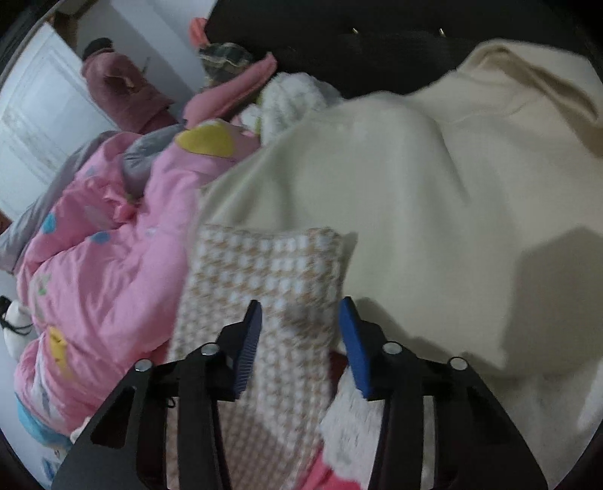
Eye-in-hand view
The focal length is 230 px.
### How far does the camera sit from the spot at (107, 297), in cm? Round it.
20 cm

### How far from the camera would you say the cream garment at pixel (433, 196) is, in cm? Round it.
13 cm

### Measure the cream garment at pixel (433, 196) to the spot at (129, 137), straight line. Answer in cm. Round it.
58 cm

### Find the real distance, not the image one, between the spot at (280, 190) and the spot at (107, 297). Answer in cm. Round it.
24 cm

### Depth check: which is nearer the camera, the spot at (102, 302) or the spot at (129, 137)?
the spot at (102, 302)

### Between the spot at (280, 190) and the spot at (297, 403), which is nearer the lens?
the spot at (297, 403)

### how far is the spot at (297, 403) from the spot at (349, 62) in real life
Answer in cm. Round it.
51 cm

